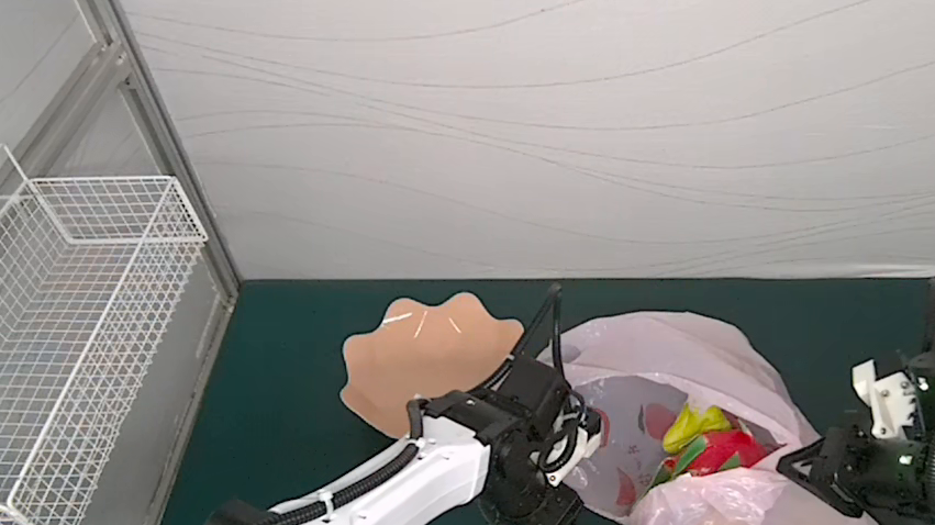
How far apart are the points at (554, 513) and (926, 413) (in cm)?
37.1
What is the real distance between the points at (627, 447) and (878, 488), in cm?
44.6
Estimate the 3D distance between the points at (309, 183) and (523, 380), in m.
0.576
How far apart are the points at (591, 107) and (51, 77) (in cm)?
61.0
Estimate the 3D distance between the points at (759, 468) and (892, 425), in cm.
13.0
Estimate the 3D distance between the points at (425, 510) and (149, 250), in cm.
37.6
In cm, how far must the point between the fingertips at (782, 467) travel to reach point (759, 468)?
2.2
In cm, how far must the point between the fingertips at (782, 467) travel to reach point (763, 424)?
4.5
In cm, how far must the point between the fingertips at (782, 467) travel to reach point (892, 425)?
11.0
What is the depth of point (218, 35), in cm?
96.1
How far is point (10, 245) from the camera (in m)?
0.752
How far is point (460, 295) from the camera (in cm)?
114.6
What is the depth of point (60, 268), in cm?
80.3
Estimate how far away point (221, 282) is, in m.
1.243
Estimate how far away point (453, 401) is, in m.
0.672
